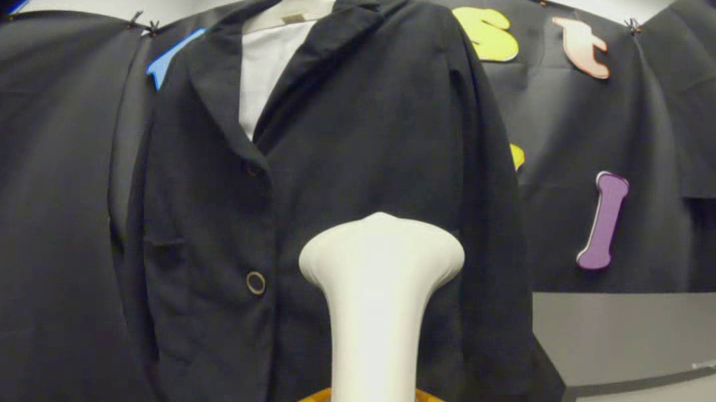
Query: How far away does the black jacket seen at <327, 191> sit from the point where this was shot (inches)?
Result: Its depth is about 11in.
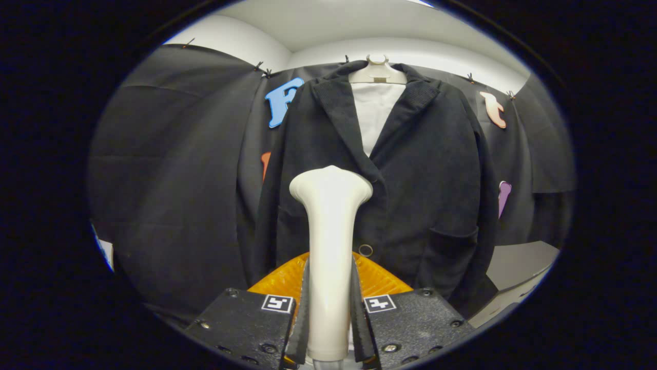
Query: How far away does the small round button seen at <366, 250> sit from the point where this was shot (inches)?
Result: Its depth is about 8in.
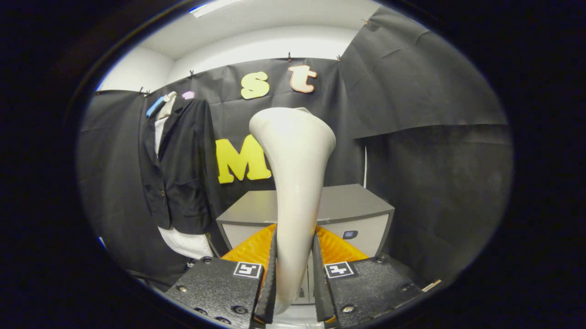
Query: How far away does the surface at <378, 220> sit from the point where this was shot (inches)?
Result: Its depth is about 15in.
